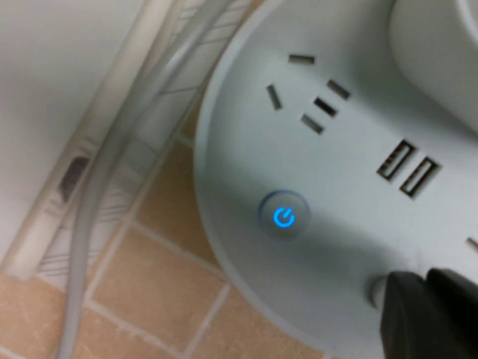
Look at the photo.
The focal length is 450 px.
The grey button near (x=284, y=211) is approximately 0.6 inches in width.
